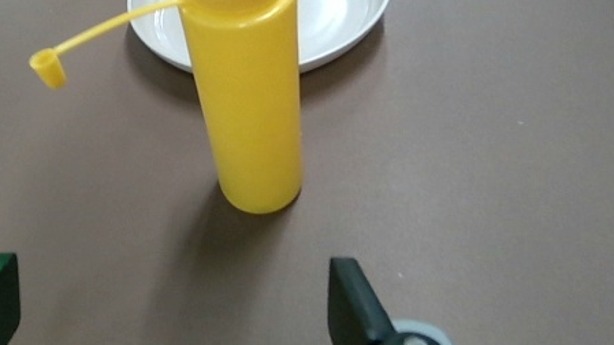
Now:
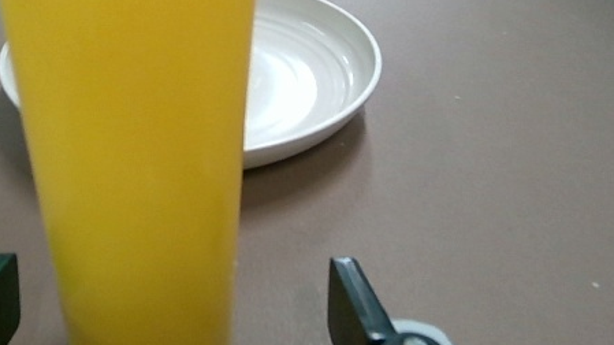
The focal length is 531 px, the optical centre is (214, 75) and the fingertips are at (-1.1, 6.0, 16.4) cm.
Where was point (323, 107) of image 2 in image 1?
[352, 19]
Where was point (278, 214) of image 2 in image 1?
[325, 98]
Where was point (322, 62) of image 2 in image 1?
out of view
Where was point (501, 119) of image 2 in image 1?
[485, 12]
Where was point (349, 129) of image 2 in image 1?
[371, 35]
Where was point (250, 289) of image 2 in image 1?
[311, 144]
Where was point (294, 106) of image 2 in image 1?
[334, 16]
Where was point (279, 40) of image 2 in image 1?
out of view
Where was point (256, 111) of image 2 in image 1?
[310, 19]
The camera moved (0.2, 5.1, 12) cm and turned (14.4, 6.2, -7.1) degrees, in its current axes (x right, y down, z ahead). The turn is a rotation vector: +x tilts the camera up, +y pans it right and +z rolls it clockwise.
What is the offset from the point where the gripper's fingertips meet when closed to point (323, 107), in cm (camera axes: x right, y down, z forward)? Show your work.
Match in image 1: (352, 19)
Lens distortion: small
Corrected for the turn = (352, 19) rotated by (-14.4, -6.2, 7.1) degrees = (290, 167)
Disparity in y = 167 − 107 = 60 px
Pixels from centre = 167 − 75 = 92 px
Depth = (focal length × move down − pixels from centre × move ahead) ÷ disparity = (531 × 5.1 − 92 × 12) ÷ 60 = (2708.1 − 1104) ÷ 60 = 1604.1 ÷ 60 = 26.7 cm
Right of the camera = (x − centre x) × depth ÷ focal length = (323 − 214) × 26.7 ÷ 531 = 5.5 cm
Down from the camera = (y − centre y) × depth ÷ focal length = (107 − 75) × 26.7 ÷ 531 = 1.6 cm
From the fingertips = (right, down, depth) − fingertips = (5.5, 1.6, 26.7) − (-1.1, 6.0, 16.4) = (6.6, -4.4, 10.3) cm
Is that point where the fingertips would close? no
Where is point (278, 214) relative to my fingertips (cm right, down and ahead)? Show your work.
Match in image 1: (325, 98)
Lens distortion: small
Corrected for the turn = (325, 98) rotated by (-14.4, -6.2, 7.1) degrees = (257, 245)
Disparity in y = 245 − 214 = 31 px
Pixels from centre = 245 − 75 = 170 px
Depth = (focal length × move down − pixels from centre × move ahead) ÷ disparity = (531 × 5.1 − 170 × 12) ÷ 31 = (2708.1 − 2040) ÷ 31 = 668.1 ÷ 31 = 21.6 cm
Right of the camera = (x − centre x) × depth ÷ focal length = (278 − 214) × 21.6 ÷ 531 = 2.6 cm
Down from the camera = (y − centre y) × depth ÷ focal length = (214 − 75) × 21.6 ÷ 531 = 5.7 cm
From the fingertips = (right, down, depth) − fingertips = (2.6, 5.7, 21.6) − (-1.1, 6.0, 16.4) = (3.7, -0.3, 5.2) cm
Is that point where the fingertips would close? no
